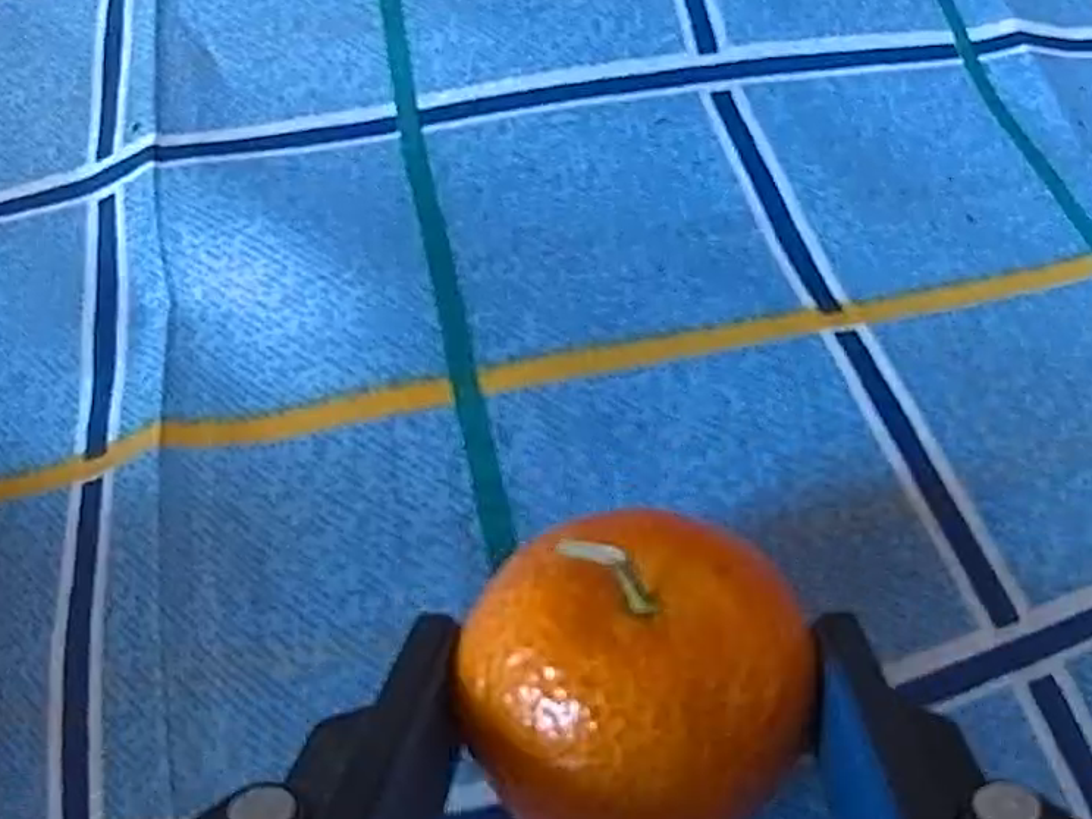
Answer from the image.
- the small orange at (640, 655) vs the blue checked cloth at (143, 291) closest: small orange
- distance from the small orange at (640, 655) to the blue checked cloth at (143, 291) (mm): 144
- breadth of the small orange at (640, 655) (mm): 43
